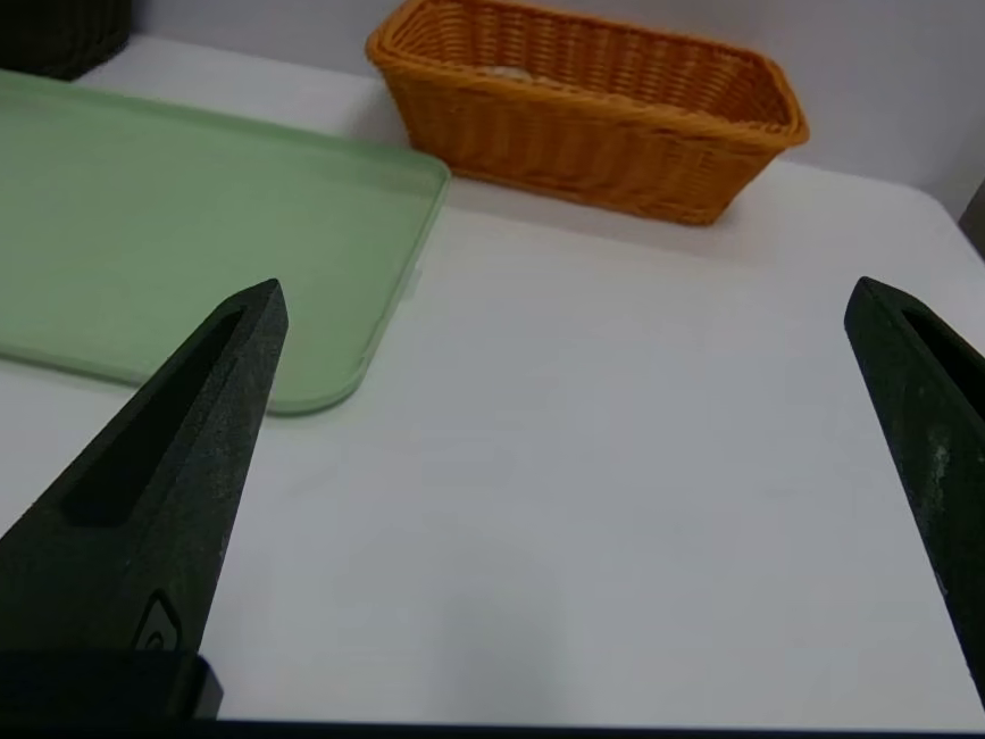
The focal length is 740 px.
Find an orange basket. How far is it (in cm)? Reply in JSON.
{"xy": [584, 135], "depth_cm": 47.7}
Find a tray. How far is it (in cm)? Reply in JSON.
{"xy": [51, 216], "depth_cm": 41.8}
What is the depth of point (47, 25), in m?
0.52
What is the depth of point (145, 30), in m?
0.67
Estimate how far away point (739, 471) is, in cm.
34.0
